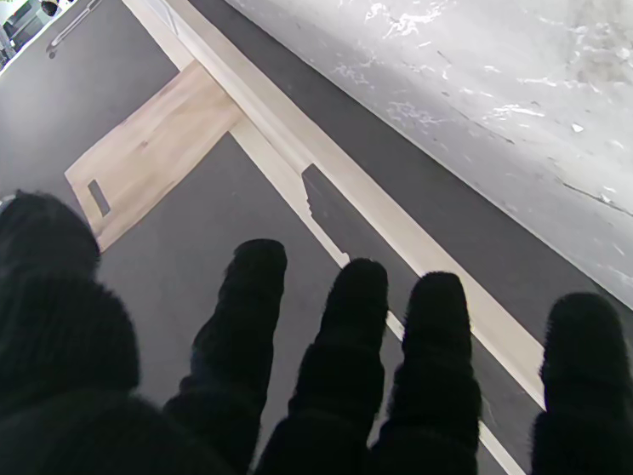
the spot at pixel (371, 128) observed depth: 51.1 centimetres
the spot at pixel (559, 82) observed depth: 24.5 centimetres
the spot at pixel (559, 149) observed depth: 29.0 centimetres
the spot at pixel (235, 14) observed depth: 61.5 centimetres
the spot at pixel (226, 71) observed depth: 61.1 centimetres
